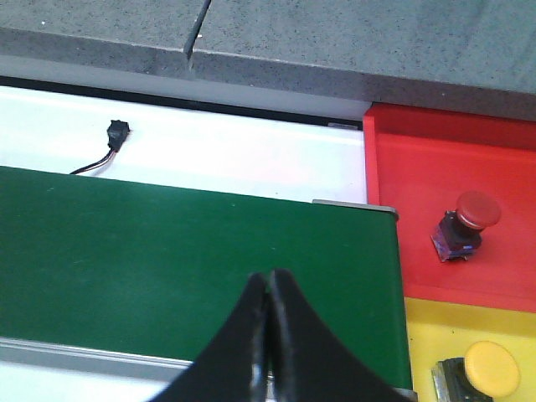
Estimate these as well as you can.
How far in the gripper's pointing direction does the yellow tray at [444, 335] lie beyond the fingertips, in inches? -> ~8.4 inches
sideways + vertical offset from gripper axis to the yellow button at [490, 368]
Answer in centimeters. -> right by 15.2 centimeters; down by 14.5 centimeters
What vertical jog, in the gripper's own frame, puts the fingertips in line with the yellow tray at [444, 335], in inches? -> down by 7.3 inches
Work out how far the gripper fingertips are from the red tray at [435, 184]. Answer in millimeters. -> ~421 millimeters
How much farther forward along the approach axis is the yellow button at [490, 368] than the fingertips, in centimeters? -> ~12.9 centimeters
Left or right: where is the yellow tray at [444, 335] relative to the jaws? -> right
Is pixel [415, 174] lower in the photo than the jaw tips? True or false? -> false
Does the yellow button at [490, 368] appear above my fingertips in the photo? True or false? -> false
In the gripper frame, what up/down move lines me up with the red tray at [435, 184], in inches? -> down by 3.6 inches
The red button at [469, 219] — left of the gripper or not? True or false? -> false
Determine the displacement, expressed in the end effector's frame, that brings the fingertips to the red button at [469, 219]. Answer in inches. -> right by 6.9 inches; down by 3.2 inches; forward by 9.5 inches
